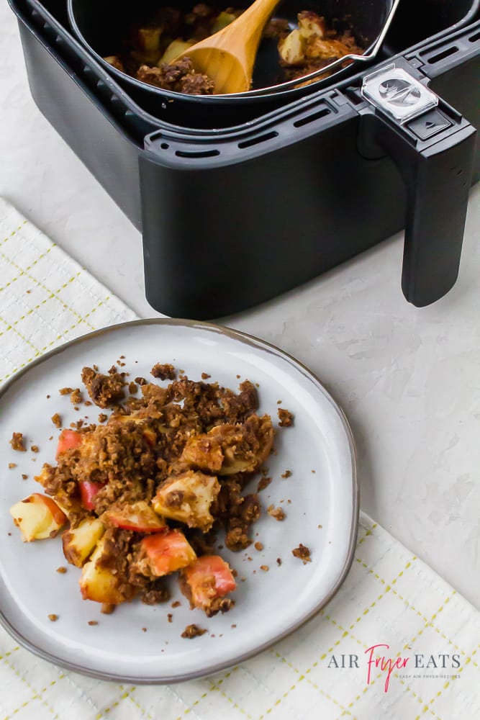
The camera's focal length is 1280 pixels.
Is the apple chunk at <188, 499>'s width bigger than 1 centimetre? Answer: Yes.
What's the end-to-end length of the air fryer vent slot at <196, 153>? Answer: Around 2.5 centimetres.
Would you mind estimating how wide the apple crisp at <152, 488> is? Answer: Around 14.8 centimetres.
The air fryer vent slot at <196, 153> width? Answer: Around 0.4 centimetres.
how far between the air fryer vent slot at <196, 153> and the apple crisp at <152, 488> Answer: Around 18.7 centimetres.
